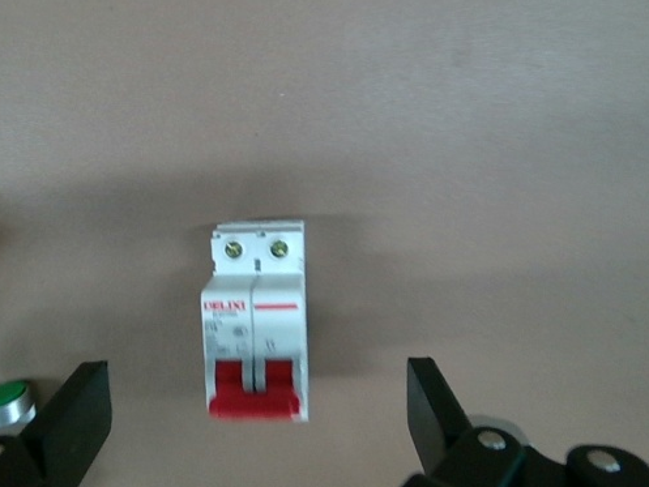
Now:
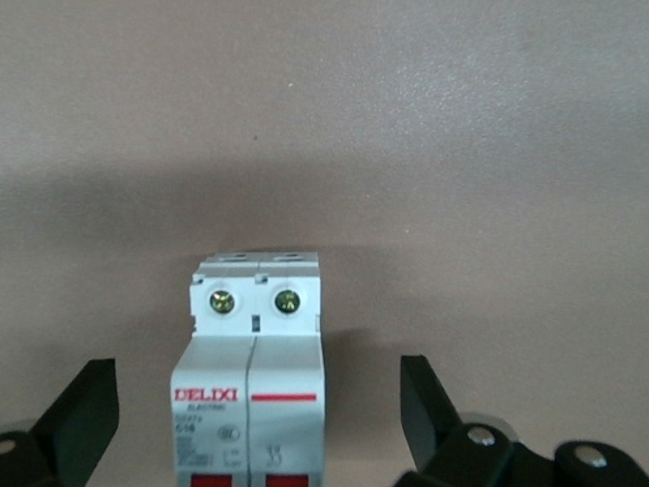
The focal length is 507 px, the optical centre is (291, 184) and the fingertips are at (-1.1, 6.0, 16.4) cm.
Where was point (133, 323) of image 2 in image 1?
[167, 274]
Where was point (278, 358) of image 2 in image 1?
[272, 284]
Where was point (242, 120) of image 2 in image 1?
[246, 121]
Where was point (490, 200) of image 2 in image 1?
[434, 179]
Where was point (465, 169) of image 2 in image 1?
[414, 156]
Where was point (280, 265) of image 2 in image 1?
[274, 226]
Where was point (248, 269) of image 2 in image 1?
[252, 228]
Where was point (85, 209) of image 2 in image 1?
[129, 190]
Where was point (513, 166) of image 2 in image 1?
[451, 153]
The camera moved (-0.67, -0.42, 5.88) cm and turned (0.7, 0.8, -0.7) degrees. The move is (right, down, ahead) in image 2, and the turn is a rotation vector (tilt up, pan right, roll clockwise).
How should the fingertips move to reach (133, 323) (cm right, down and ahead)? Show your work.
In image 1: (167, 274)
Lens distortion: small
With the camera's turn undone = (167, 274) rotated by (-0.7, -0.8, 0.7) degrees = (158, 279)
Shift in y = 279 - 323 = -44 px
Pixels from centre = 279 - 184 = 95 px
Depth = (focal length × move down - pixels from centre × move ahead) / shift = (507 × (-0.42) - 95 × 5.88) / (-44) = (-212.94 - 558.6) / (-44) = -771.54 / (-44) = 17.5 cm
Right of the camera = (x - centre x) × depth / focal length = (133 - 291) × 17.5 / 507 = -5.5 cm
Down from the camera = (y - centre y) × depth / focal length = (323 - 184) × 17.5 / 507 = 4.8 cm
Offset = (right, down, depth) - fingertips = (-5.5, 4.8, 17.5) - (-1.1, 6.0, 16.4) = (-4.4, -1.2, 1.1) cm
Between the fingers? maybe
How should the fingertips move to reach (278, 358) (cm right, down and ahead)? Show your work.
In image 1: (272, 284)
Lens distortion: small
With the camera's turn undone = (272, 284) rotated by (-0.7, -0.8, 0.7) degrees = (264, 290)
Shift in y = 290 - 358 = -68 px
Pixels from centre = 290 - 184 = 106 px
Depth = (focal length × move down - pixels from centre × move ahead) / shift = (507 × (-0.42) - 106 × 5.88) / (-68) = (-212.94 - 623.28) / (-68) = -836.22 / (-68) = 12.3 cm
Right of the camera = (x - centre x) × depth / focal length = (278 - 291) × 12.3 / 507 = -0.3 cm
Down from the camera = (y - centre y) × depth / focal length = (358 - 184) × 12.3 / 507 = 4.2 cm
Offset = (right, down, depth) - fingertips = (-0.3, 4.2, 12.3) - (-1.1, 6.0, 16.4) = (0.8, -1.8, -4.1) cm
Between the fingers? no
